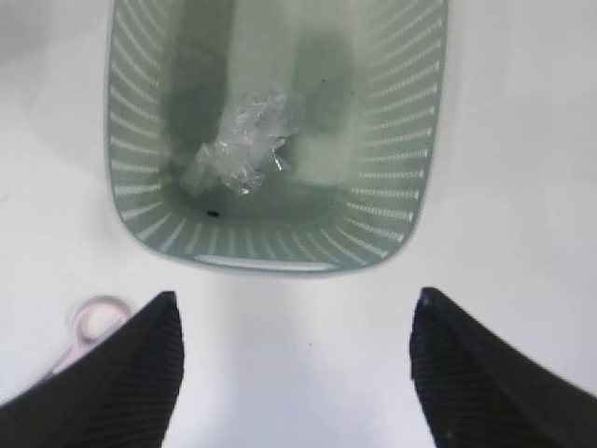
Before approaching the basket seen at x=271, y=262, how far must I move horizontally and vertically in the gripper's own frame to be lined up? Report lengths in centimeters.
left by 1.1 centimeters, down by 5.0 centimeters
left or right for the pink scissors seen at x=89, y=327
left
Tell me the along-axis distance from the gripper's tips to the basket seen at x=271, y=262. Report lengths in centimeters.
about 10.2 centimeters
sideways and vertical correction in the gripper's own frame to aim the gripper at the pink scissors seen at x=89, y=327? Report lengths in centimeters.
left by 12.4 centimeters, down by 11.0 centimeters
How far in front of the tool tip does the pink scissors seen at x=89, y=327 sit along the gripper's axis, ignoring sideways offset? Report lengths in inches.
about 5.1 inches
